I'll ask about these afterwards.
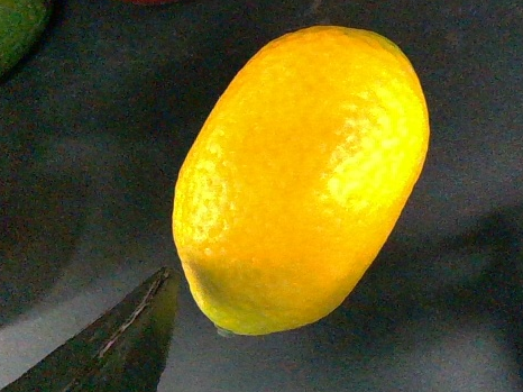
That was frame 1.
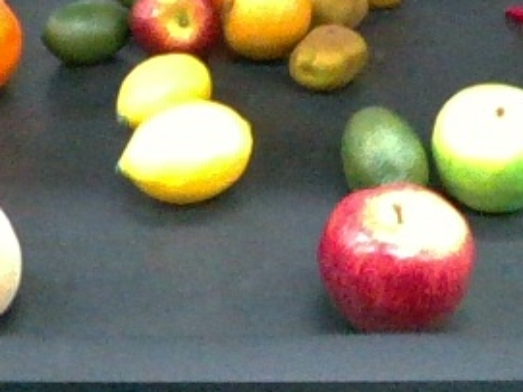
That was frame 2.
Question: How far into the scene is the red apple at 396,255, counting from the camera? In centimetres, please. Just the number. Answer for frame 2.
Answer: 39.2

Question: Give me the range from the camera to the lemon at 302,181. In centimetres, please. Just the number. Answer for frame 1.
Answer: 9.1

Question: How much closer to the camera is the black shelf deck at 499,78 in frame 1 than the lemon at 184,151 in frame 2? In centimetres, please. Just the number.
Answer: 38.1

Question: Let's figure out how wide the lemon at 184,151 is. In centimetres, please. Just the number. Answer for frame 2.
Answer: 8.0

